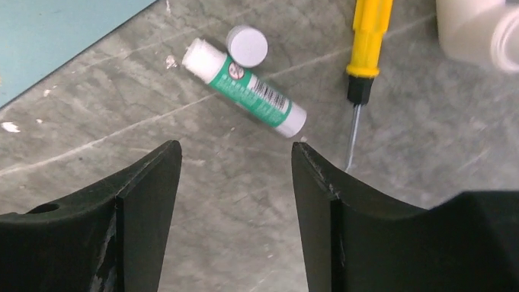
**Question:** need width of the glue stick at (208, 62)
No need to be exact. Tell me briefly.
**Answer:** I'd put it at 2 cm.

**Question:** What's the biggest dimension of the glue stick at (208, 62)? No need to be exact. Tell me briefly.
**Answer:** around 8 cm

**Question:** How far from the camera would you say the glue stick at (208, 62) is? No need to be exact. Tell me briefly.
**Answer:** Its depth is about 17 cm.

